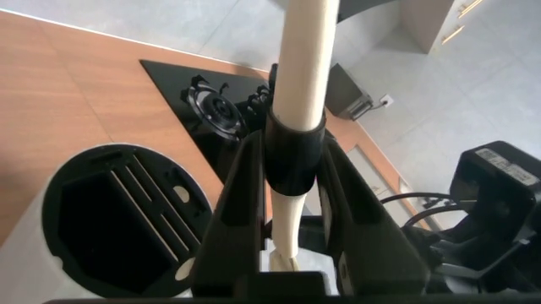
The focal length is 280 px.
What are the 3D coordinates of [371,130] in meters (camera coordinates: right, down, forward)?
(0.648, -0.158, 1.778)

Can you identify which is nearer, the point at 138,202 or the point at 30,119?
the point at 138,202

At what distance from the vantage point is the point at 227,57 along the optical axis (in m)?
0.900

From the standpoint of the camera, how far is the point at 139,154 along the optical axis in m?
0.256

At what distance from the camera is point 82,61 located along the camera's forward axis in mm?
502

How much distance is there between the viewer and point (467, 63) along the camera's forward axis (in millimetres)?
1503

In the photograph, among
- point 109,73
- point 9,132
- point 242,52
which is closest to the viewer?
point 9,132

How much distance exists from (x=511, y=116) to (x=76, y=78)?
6.204 feet

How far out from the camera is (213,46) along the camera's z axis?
0.816m

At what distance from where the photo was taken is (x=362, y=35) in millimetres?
1474

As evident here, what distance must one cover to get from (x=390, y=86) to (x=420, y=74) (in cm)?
17.2

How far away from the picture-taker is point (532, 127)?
1410 mm

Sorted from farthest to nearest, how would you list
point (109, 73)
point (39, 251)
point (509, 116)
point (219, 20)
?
point (509, 116), point (219, 20), point (109, 73), point (39, 251)

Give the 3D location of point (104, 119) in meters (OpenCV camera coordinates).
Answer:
(-0.285, -0.060, 0.465)

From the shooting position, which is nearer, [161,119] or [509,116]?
[161,119]

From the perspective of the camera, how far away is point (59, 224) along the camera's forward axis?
178 millimetres

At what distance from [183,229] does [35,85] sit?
37.6 cm

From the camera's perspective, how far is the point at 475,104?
1.515 m

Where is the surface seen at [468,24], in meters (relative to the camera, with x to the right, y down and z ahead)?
(1.063, -0.705, 1.465)

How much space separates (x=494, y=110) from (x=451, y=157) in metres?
0.325

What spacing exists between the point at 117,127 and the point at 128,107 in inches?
2.37

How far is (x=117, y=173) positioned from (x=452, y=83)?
5.948 feet

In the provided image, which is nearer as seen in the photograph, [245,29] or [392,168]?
[245,29]
